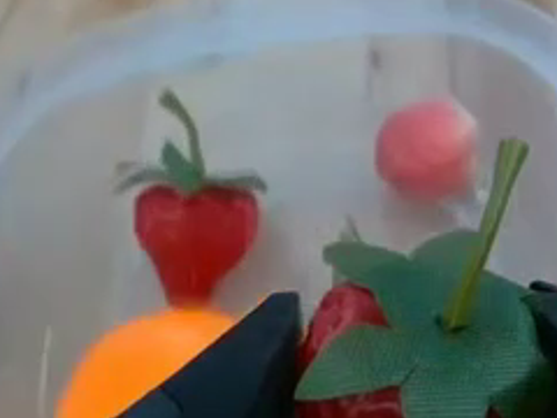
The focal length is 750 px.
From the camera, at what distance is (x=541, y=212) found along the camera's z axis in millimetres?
208

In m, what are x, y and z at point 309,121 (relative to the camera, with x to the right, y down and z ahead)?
(0.010, -0.027, 0.234)

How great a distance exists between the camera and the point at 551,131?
8.61 inches

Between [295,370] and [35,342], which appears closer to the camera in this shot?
[295,370]

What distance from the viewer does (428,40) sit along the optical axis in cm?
24.0

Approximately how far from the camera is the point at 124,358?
156 mm

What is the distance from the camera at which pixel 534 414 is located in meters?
0.085

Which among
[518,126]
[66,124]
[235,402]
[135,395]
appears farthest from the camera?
[518,126]

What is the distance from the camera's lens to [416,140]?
0.192m

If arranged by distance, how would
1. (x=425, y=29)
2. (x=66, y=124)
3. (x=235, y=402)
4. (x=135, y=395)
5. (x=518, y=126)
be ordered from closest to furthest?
(x=235, y=402) < (x=135, y=395) < (x=66, y=124) < (x=518, y=126) < (x=425, y=29)

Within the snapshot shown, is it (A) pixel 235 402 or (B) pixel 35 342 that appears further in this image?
(B) pixel 35 342

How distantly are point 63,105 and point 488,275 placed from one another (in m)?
0.133

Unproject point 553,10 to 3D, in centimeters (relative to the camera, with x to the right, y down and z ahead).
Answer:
(9.0, -6.5, 23.7)

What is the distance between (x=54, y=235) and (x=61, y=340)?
3.3 centimetres

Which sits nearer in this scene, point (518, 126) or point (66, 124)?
point (66, 124)

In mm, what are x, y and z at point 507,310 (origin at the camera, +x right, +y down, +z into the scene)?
(28, 12, 90)

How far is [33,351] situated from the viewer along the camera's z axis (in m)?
0.214

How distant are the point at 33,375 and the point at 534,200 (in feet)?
0.483

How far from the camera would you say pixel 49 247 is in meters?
0.228

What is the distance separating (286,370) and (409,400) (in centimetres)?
1.4

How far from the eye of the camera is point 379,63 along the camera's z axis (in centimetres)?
23.9

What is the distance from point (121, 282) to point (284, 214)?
5.0cm
